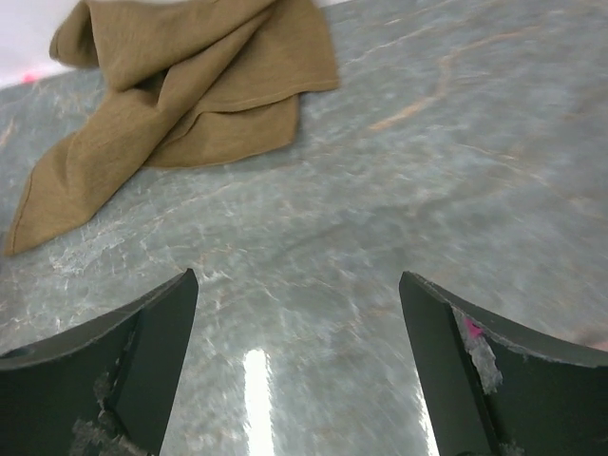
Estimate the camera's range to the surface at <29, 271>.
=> 43.6 cm.
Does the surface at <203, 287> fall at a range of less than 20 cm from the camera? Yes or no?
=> No.
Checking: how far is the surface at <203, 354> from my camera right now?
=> 36.6 cm.
